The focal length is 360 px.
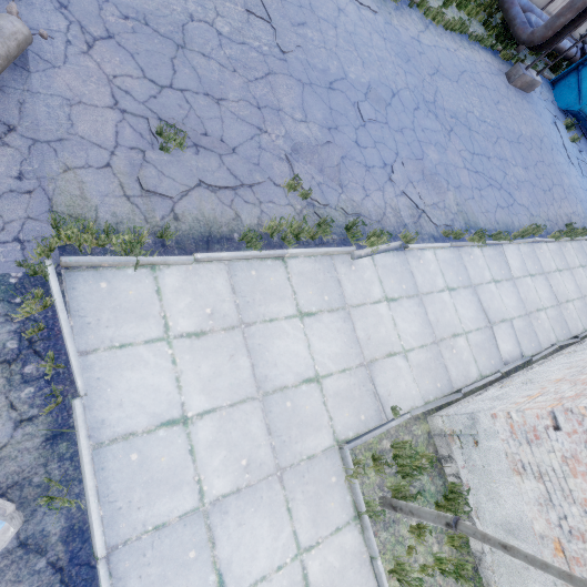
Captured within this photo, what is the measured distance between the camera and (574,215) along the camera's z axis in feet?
44.0

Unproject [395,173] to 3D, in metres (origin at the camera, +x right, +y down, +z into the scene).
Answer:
(2.37, -2.75, 8.17)

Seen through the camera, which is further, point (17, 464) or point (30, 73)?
point (30, 73)

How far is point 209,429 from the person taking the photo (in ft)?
14.3

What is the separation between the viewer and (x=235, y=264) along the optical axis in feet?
17.5

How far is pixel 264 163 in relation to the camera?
630 cm

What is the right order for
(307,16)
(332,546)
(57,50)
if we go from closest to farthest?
(332,546) → (57,50) → (307,16)

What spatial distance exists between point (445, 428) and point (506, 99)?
14.0 m

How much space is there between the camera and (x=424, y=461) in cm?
582

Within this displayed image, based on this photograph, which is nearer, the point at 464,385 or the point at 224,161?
the point at 224,161

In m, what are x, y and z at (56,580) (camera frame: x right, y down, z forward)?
(-2.17, 2.64, 3.27)

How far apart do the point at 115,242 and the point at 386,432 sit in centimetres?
481

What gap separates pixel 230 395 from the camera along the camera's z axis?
4620 mm

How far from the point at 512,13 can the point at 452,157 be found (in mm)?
9818

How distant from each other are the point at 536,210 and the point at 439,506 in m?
10.5

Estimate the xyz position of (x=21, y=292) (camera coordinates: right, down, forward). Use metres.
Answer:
(-2.91, -0.01, 3.92)

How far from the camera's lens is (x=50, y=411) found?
3.68 metres

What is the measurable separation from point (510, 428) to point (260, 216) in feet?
16.2

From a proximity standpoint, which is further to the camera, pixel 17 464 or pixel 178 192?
pixel 178 192

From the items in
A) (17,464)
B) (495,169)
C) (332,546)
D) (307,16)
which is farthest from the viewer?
(495,169)

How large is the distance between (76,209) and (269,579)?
16.4ft

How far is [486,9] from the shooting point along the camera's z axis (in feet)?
52.2

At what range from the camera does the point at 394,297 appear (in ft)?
22.3
